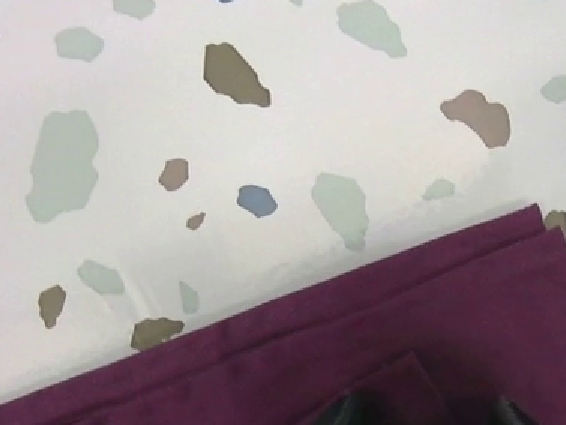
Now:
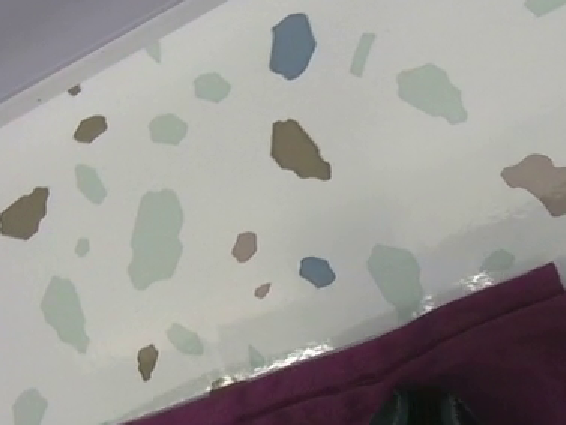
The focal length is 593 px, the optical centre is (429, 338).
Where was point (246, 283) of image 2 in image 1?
[176, 213]
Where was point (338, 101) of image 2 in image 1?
[276, 28]
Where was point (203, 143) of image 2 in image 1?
[123, 62]
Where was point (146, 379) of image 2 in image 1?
[50, 326]
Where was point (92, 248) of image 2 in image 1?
out of view
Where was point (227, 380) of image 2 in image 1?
[154, 321]
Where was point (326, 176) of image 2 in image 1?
[265, 103]
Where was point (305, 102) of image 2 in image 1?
[241, 27]
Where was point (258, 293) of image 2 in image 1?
[191, 224]
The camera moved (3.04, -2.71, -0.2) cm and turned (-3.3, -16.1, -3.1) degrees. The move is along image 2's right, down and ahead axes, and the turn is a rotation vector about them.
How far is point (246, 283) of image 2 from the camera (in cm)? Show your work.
Match in image 1: (176, 213)
Lens distortion: small
Without the rotation = (176, 213) rotated by (3.3, 16.1, 3.1) degrees = (361, 179)
Parallax in x = 361 - 246 = 115 px
Pixels from centre = 361 - 429 = -68 px
Depth = (focal length * move right - pixels from centre * move ahead) / parallax = (593 * 3.04 - (-68) * (-0.2)) / 115 = (1802.72 - 13.6) / 115 = 1789.12 / 115 = 15.6 cm
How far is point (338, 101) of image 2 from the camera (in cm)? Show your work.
Match in image 1: (276, 28)
Lens distortion: small
Without the rotation = (276, 28) rotated by (3.3, 16.1, 3.1) degrees = (462, -11)
Parallax in x = 462 - 338 = 124 px
Pixels from centre = 462 - 429 = 33 px
Depth = (focal length * move right - pixels from centre * move ahead) / parallax = (593 * 3.04 - 33 * (-0.2)) / 124 = (1802.72 - (-6.6)) / 124 = 1809.32 / 124 = 14.6 cm
